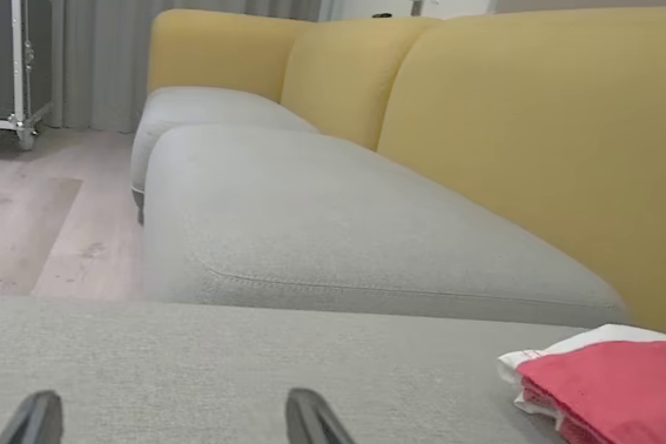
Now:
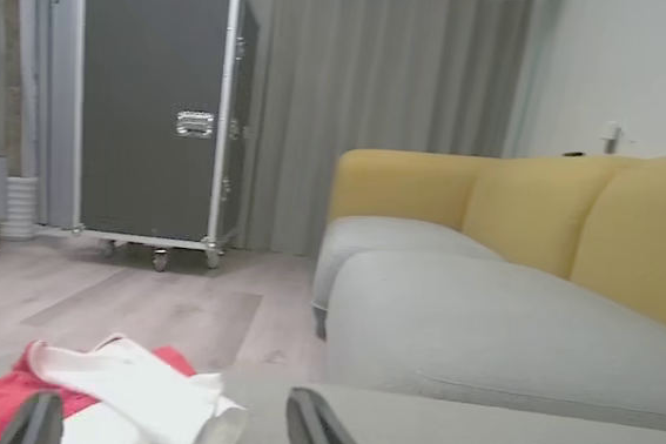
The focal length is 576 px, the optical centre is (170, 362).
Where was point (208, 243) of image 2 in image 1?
[17, 122]
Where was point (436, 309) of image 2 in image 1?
[239, 190]
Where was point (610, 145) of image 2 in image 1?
[416, 6]
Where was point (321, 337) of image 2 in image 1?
[140, 225]
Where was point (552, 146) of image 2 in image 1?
[364, 7]
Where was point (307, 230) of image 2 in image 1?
[129, 104]
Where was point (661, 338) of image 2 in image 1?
[457, 210]
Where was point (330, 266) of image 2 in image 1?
[145, 144]
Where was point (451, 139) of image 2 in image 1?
out of view
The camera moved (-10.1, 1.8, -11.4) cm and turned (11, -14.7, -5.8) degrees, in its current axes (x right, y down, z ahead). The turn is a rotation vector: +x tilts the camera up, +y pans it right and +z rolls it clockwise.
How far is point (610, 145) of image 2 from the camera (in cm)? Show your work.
In image 1: (416, 6)
Lens distortion: too large to triangulate
Depth: about 205.5 cm
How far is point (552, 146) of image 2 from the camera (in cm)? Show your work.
In image 1: (364, 7)
Lens distortion: too large to triangulate
Depth: about 261.5 cm
